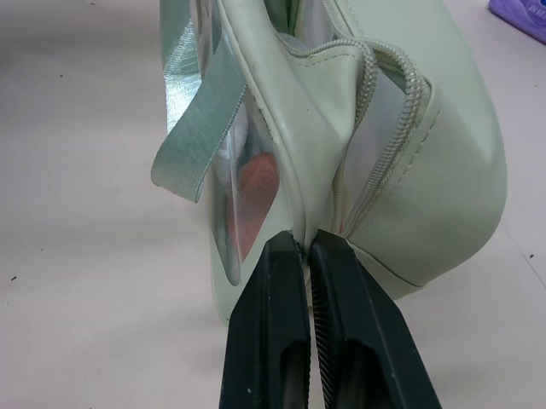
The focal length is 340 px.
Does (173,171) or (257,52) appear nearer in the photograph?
(257,52)

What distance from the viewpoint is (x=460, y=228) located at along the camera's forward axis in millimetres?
105

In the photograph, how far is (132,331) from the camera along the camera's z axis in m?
0.189

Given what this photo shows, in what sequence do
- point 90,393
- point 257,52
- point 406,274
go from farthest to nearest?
point 90,393 → point 406,274 → point 257,52

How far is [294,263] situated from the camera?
7.5cm

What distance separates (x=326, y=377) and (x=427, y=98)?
0.222 ft

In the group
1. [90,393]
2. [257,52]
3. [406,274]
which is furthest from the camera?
[90,393]

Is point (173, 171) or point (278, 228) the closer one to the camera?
point (278, 228)

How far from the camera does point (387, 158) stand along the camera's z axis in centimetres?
8.7

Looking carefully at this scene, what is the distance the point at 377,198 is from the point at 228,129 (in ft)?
0.208

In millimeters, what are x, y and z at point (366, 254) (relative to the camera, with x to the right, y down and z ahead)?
(32, 16, 109)

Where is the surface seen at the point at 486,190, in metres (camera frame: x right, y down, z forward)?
(0.064, -0.004, 0.098)

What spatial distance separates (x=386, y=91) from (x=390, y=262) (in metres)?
0.056

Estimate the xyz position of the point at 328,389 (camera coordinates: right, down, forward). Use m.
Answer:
(0.012, 0.039, 0.071)

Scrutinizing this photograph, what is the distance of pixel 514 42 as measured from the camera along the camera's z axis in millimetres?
402

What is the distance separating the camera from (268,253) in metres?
0.079

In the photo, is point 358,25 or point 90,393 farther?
point 90,393

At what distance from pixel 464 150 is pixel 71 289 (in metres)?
0.209

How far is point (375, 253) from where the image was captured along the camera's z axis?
10.9 cm

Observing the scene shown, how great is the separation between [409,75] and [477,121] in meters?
0.030

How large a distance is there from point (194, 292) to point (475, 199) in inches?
6.25

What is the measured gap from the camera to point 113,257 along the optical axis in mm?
208

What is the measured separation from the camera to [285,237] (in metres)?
0.086
